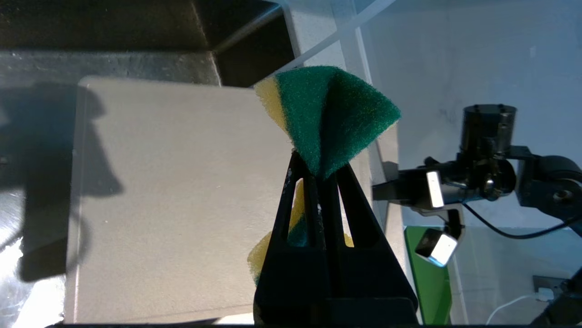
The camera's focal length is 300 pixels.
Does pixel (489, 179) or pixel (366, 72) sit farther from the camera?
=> pixel (366, 72)
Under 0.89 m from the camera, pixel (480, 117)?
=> yes
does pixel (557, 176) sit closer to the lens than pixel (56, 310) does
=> yes
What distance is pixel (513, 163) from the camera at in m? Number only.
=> 0.370
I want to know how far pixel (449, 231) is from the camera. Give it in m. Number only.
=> 0.388
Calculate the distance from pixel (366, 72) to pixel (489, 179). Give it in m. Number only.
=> 0.451
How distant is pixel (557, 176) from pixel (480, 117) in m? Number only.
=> 0.108
